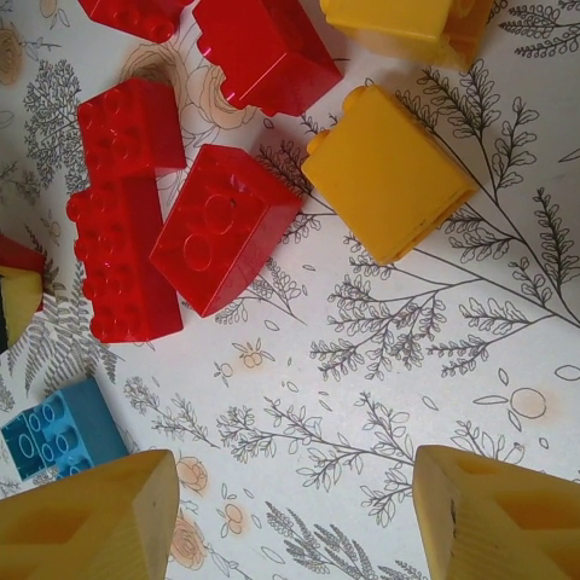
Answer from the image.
If this image had been mistakenly mirrored left-to-right, on which side of the yellow lego at pixel (388, 174) would the blue lego at pixel (62, 428) appear, right or left?
Answer:
right
To spot the blue lego at pixel (62, 428) near the beginning of an edge-to-edge sweep of the photo, should the sweep begin at the right or left edge?
Answer:
left
